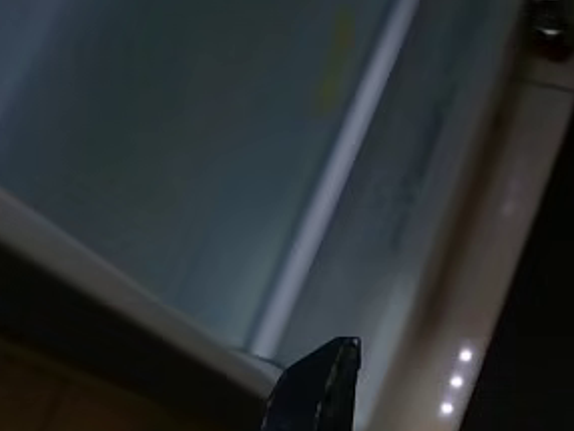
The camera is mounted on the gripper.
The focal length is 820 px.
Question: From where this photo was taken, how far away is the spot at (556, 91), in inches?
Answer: It's 30.5 in away.

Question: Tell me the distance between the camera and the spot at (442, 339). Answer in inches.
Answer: It's 26.8 in away.

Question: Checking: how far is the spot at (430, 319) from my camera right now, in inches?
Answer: Maybe 27.3 in.

